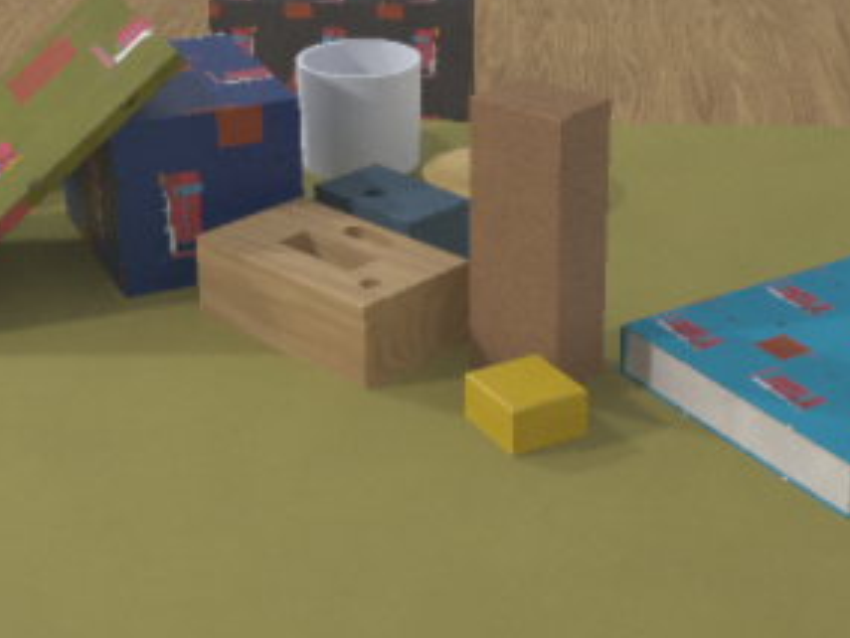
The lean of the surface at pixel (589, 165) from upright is 0 degrees.
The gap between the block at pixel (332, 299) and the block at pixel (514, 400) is 5 centimeters.
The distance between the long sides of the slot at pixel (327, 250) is 2 centimeters.
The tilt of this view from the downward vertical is 64 degrees.
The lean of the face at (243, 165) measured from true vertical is 0 degrees.
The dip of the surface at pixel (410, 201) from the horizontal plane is 0 degrees.
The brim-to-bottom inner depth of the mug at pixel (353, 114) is 6 centimeters.
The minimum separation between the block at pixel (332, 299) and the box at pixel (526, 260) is 2 centimeters.
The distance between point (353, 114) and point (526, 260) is 27 centimeters.
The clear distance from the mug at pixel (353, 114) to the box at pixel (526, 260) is 22 centimeters.
